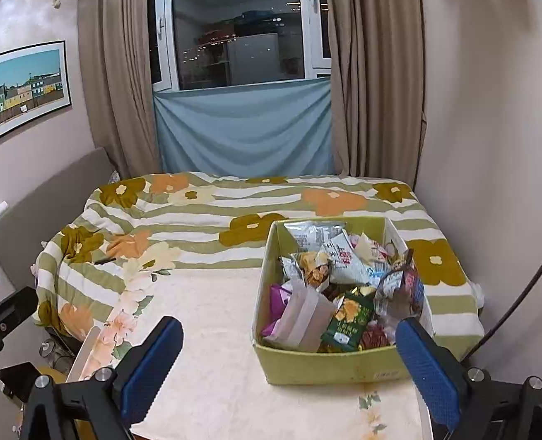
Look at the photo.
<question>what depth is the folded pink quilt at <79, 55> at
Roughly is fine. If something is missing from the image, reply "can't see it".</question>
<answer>can't see it</answer>
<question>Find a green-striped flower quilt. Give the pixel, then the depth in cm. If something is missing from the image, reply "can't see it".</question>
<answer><213, 218>, 112 centimeters</answer>
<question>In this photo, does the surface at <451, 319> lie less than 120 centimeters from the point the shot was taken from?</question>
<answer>Yes.</answer>
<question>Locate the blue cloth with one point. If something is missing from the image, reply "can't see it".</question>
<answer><245, 127></answer>
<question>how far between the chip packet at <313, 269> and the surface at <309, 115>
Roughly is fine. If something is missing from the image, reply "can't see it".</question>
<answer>It's about 135 centimeters.</answer>
